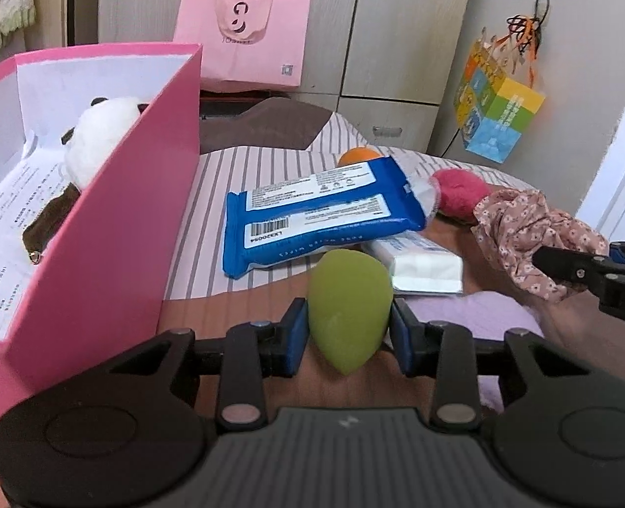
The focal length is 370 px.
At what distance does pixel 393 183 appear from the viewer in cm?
22.6

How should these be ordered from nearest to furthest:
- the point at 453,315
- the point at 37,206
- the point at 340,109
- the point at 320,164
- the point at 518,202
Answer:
the point at 453,315, the point at 518,202, the point at 37,206, the point at 320,164, the point at 340,109

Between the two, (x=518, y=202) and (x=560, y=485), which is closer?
(x=560, y=485)

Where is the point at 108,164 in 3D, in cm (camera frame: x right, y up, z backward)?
(-6.6, 2.7, -10.1)

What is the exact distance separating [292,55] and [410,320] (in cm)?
75.3

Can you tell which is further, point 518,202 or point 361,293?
point 518,202

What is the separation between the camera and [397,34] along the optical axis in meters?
0.827

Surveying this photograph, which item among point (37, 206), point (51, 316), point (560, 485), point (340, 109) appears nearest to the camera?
point (560, 485)

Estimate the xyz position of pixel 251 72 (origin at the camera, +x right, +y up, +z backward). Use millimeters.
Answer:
(-140, 392, -725)

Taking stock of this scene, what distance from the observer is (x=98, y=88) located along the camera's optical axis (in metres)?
0.253

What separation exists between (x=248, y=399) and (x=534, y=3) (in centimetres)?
89.7

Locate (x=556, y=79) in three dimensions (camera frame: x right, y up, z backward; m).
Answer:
(0.470, 0.334, -0.536)

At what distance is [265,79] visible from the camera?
0.733 meters

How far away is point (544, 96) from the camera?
0.552 m

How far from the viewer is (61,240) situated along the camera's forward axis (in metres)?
0.075

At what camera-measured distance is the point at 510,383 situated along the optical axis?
7.6cm

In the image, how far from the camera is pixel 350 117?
0.988 meters

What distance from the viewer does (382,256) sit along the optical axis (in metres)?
0.192

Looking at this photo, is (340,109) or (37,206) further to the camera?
(340,109)

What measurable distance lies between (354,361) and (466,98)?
789 mm

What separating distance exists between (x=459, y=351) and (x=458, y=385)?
15 mm

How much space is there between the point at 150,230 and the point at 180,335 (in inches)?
3.34

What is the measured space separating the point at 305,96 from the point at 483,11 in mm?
549
